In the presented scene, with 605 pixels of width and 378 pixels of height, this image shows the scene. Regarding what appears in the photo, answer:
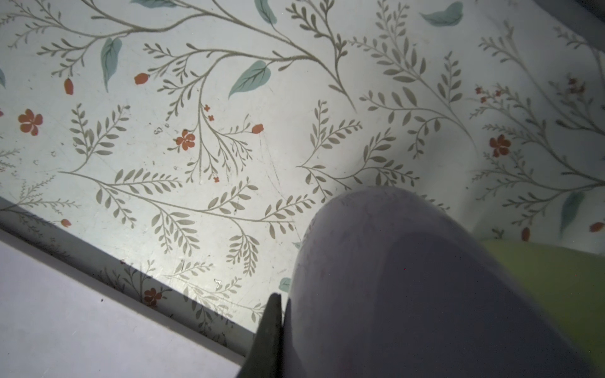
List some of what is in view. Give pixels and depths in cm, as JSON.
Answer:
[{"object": "lilac tray", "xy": [82, 320], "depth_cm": 15.9}, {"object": "floral table", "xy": [229, 131], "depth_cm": 14.8}]

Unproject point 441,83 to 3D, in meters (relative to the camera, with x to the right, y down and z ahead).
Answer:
(0.103, -0.065, 0.145)

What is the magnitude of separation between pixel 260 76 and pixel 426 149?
4.95 inches

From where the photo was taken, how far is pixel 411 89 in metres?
0.145

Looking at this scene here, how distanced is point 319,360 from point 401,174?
0.428 ft

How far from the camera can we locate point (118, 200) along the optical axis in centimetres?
15.3

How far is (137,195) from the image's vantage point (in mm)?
153

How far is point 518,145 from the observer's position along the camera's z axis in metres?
0.149

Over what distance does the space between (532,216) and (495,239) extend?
1.35 inches

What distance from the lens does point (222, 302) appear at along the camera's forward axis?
0.161m

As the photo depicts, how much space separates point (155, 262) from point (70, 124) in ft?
0.355

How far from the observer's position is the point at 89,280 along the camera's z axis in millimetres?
147

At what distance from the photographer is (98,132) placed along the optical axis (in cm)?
14.8

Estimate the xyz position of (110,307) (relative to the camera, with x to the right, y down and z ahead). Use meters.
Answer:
(-0.135, 0.087, 0.158)

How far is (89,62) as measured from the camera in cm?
14.3
